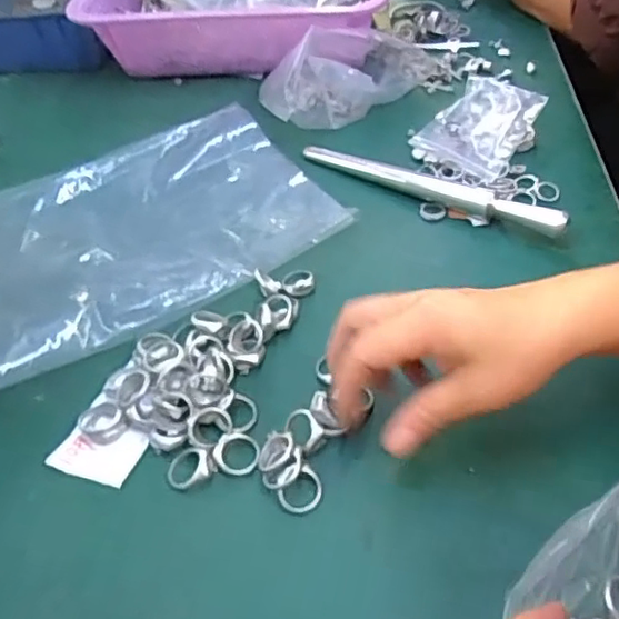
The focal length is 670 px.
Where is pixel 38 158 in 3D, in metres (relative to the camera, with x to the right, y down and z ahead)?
(-0.233, -0.139, 0.649)

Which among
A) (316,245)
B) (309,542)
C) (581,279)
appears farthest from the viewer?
(316,245)

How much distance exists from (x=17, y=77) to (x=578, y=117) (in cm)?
58.2

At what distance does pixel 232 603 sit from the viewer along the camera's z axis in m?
0.357

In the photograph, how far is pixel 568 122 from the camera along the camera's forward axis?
22.31 inches

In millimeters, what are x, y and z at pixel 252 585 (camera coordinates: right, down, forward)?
(-23, 137, 361)

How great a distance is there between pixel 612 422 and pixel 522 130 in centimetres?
28.5

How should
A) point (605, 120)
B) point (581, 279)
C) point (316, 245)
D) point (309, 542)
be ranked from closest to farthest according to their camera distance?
point (581, 279) < point (309, 542) < point (316, 245) < point (605, 120)

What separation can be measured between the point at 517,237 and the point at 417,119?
0.180 meters

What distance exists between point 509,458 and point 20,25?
64.4 cm

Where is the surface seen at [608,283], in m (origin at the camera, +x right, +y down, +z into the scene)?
(0.155, -0.013, 0.319)

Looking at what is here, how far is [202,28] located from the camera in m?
0.644

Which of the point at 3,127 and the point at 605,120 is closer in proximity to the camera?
the point at 3,127

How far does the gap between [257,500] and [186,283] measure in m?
0.173

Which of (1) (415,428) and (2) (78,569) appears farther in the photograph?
(2) (78,569)

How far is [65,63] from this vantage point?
2.469 feet

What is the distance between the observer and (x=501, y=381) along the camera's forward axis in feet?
1.029

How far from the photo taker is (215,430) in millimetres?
419

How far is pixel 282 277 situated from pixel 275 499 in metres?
0.169

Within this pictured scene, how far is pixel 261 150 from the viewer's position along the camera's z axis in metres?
0.611

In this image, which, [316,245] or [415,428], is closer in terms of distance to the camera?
[415,428]

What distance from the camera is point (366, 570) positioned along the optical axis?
1.158ft

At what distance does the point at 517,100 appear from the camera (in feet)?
1.862
